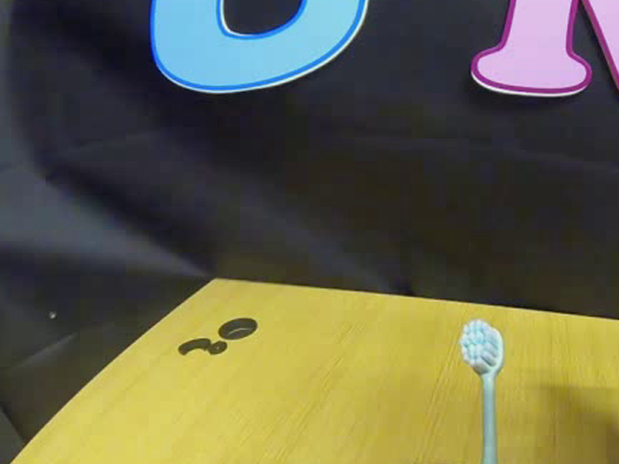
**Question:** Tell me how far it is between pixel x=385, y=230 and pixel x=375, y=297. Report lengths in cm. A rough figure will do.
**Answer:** About 12 cm

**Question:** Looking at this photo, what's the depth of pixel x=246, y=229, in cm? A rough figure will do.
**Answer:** About 63 cm

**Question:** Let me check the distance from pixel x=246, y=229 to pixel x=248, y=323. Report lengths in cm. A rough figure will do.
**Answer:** About 14 cm

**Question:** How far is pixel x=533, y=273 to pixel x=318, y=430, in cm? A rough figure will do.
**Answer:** About 34 cm

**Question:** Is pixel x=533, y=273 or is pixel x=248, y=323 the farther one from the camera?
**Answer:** Pixel x=248, y=323

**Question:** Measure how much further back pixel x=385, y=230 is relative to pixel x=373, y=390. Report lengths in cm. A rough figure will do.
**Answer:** About 14 cm

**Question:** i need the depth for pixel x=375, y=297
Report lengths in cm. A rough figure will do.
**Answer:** About 62 cm

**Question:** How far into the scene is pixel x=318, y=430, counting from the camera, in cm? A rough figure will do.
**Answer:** About 38 cm

